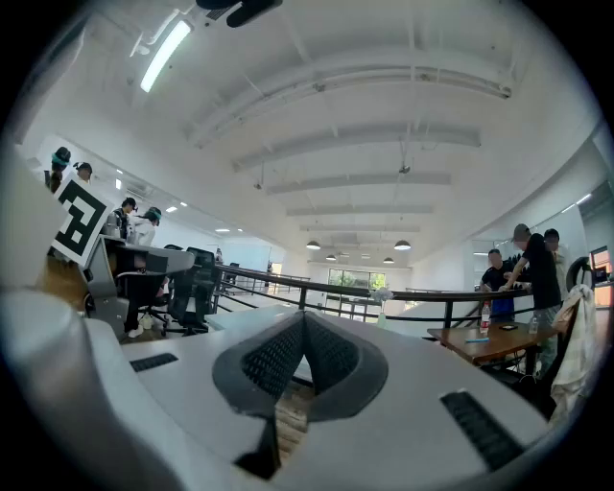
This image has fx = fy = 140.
Q: distance camera the surface at (379, 113)
A: About 1.78 m.
Q: distance camera the surface at (297, 194)
A: About 4.45 m.
Q: distance camera the surface at (404, 179)
A: About 3.00 m.
Q: distance camera the surface at (267, 155)
A: About 3.05 m.
Q: distance camera the surface at (180, 316)
A: About 1.04 m.
Q: distance camera the surface at (200, 164)
A: About 2.84 m.
Q: how far away is the surface at (434, 178) from the camera in this shot
A: About 2.69 m.
